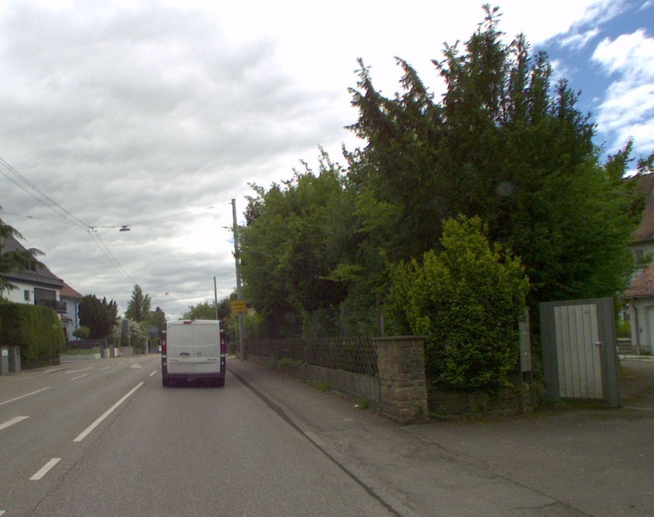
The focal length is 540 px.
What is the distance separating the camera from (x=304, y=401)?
10.7 metres

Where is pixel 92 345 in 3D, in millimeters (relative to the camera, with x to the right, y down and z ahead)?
(-22553, 8145, 49062)

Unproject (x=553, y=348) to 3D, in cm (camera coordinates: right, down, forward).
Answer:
(373, 158, 1058)

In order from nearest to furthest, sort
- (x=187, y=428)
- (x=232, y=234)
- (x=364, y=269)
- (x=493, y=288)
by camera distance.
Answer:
(x=187, y=428), (x=493, y=288), (x=364, y=269), (x=232, y=234)

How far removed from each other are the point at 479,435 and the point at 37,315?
27.7 metres

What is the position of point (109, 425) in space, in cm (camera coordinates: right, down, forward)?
(-353, 270, 826)

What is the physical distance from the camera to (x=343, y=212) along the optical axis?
1485cm

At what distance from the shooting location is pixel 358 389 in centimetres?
1000

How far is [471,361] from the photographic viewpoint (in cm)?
894

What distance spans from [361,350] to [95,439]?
16.6ft

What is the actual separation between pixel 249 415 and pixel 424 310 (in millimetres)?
3497

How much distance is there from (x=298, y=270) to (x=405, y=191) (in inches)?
213

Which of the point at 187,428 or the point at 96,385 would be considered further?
the point at 96,385

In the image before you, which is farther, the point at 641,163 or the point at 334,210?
the point at 334,210

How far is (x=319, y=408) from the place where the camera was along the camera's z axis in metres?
9.81

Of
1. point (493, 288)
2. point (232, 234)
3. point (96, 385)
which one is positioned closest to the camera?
point (493, 288)

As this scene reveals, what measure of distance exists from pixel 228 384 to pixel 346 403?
647 centimetres

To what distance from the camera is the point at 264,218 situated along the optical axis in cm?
2063

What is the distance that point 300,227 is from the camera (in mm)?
17223

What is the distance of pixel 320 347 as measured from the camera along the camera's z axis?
43.2 feet

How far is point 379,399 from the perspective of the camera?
9179 mm

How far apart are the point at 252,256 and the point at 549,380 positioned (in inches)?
418

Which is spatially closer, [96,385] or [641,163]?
[641,163]
